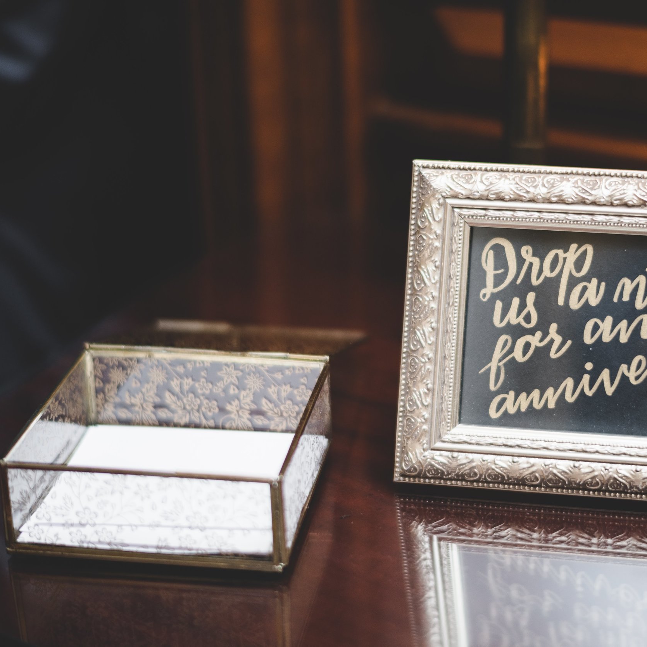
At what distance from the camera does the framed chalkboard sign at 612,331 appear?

about 64.3 cm

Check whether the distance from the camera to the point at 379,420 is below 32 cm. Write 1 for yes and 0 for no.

0

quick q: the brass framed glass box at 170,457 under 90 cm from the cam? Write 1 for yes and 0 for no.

1

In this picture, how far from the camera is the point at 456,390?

about 64.4 cm

